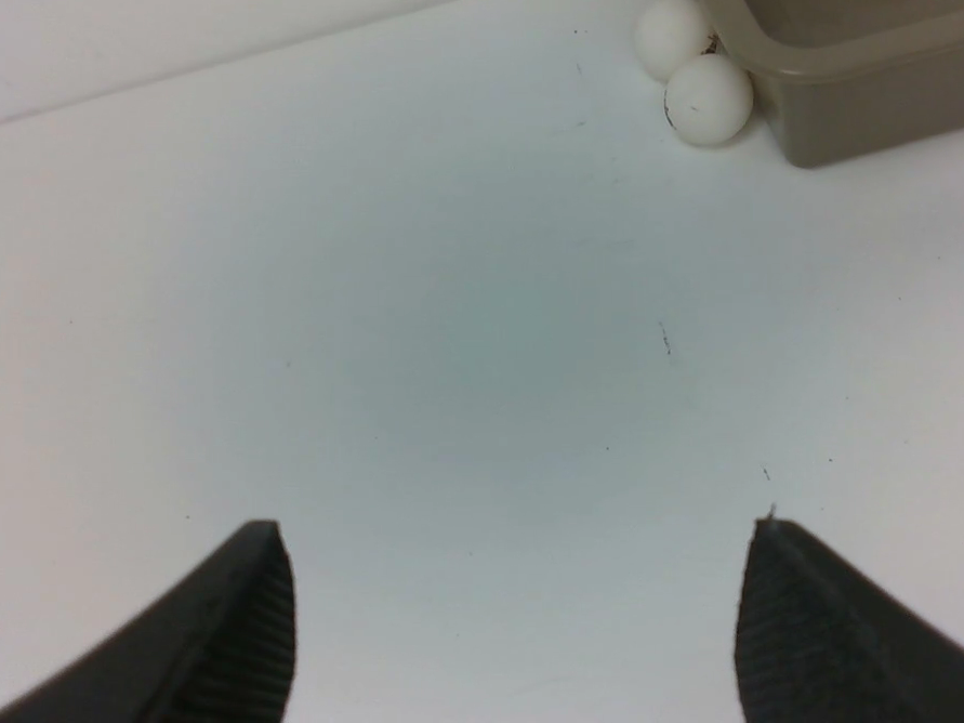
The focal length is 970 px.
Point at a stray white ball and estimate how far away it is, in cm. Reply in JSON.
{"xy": [709, 96], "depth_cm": 43.0}
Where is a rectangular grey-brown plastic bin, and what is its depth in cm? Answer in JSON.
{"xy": [901, 42], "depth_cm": 35.1}
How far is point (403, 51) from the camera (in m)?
0.535
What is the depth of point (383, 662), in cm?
35.0
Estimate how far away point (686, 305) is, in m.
0.412
